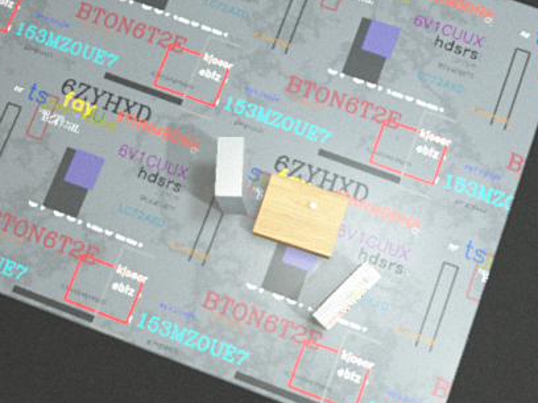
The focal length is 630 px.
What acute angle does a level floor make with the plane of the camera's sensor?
10 degrees
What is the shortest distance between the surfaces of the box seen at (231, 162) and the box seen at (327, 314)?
13.1 centimetres
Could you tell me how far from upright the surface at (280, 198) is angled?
90 degrees
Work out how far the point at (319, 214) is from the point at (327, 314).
11.2 centimetres
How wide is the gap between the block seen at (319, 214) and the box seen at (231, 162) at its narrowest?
1.5 centimetres
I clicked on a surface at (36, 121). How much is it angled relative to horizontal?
0 degrees
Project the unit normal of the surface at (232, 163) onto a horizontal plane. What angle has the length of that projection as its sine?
0 degrees
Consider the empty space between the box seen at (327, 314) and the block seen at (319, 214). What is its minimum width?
2.9 centimetres
